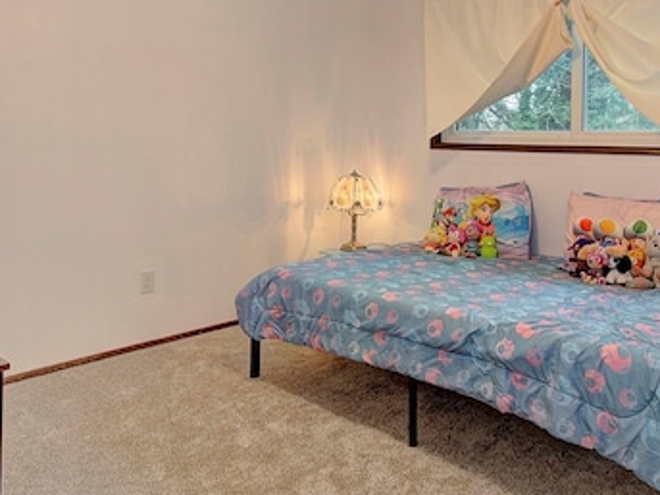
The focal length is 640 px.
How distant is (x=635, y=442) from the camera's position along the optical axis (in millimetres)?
1869

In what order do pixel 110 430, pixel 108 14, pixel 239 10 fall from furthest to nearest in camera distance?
1. pixel 239 10
2. pixel 108 14
3. pixel 110 430

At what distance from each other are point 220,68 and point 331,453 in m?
2.34

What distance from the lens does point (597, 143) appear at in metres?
3.37

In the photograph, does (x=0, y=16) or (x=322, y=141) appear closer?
(x=0, y=16)

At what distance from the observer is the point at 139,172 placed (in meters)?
3.50

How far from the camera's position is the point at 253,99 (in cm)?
398

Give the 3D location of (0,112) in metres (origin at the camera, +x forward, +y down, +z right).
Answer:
(2.95, -0.62, -1.50)

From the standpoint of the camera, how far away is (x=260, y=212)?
4.15 metres

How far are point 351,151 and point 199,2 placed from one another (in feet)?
4.92

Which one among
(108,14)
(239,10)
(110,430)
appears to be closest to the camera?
(110,430)

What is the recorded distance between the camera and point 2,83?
2.93 metres

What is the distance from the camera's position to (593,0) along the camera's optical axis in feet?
10.4

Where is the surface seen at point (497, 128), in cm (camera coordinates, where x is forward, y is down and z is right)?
(385, -74, 104)

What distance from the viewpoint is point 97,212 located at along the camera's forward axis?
3.37m

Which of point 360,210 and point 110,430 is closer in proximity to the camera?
point 110,430

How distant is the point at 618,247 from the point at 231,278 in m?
2.28

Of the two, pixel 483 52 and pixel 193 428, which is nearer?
pixel 193 428

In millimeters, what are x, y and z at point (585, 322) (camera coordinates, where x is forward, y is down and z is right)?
(2219, 257, 895)

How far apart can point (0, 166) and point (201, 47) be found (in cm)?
129

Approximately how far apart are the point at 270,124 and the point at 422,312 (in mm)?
2088

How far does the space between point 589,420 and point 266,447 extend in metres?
1.20

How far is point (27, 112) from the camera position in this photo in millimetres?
3035
